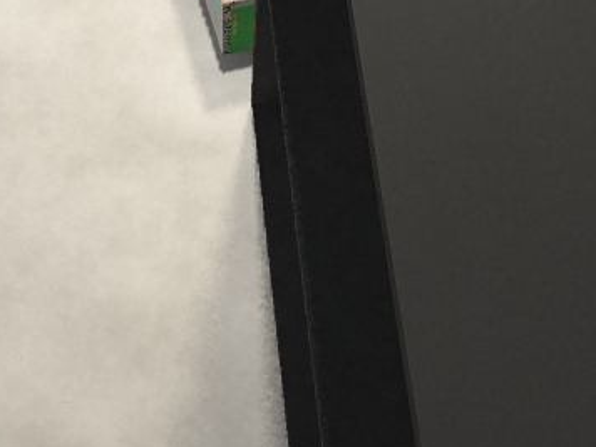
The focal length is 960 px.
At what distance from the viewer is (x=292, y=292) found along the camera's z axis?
2.125ft

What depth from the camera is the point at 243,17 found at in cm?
66.2

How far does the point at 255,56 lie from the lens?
62.1 centimetres

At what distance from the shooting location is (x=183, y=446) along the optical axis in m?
0.618

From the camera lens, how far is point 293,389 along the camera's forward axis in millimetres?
628

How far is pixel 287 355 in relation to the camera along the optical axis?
0.634 meters

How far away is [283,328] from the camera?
63.9 cm

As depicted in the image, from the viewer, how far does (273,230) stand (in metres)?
0.660
